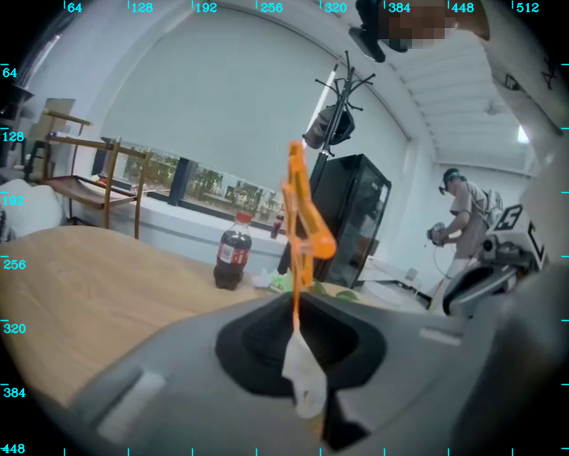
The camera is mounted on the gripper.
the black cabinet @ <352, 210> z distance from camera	65.3 centimetres
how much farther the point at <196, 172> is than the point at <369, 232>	17.8 centimetres
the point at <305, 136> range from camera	65.6 centimetres
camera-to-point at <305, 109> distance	99.0 centimetres
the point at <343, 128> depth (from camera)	60.2 centimetres
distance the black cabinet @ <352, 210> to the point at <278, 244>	57.7 centimetres
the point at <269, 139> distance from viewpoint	98.1 centimetres
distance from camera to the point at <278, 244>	101.2 centimetres
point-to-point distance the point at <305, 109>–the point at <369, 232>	117.4 centimetres
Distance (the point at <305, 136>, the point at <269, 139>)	45.3 centimetres
